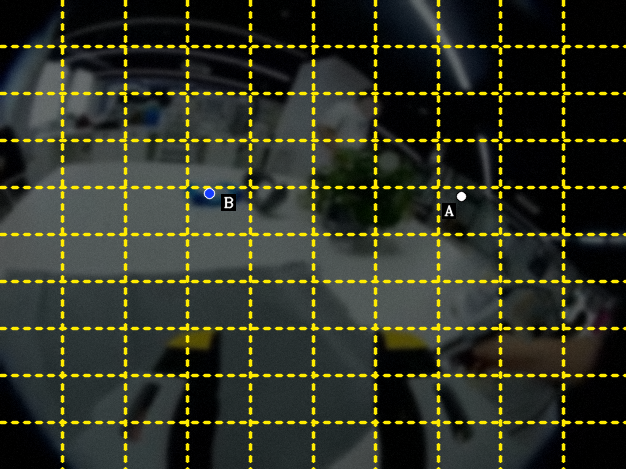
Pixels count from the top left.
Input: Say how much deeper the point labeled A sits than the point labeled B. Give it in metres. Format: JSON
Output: {"value_m": 5.087}
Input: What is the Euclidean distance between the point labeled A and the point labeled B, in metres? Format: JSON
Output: {"value_m": 7.728}
